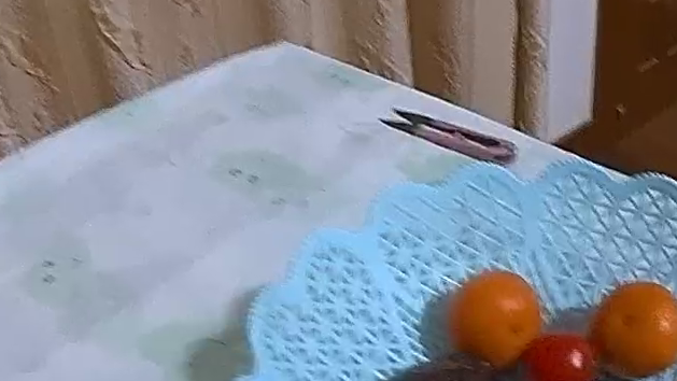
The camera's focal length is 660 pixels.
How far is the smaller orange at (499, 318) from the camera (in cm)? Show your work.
Actual size ~ 3.6 cm
Edges: (453, 295), (536, 336)
Apparent size = sqrt((536 - 453)**2 + (336 - 295)**2) = 93 px
Distance from the camera = focal length * actual size / apparent size = 660 * 3.6 / 93 = 25.5 cm
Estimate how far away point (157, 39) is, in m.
0.685
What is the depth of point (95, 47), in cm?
60.1
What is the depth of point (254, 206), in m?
0.376
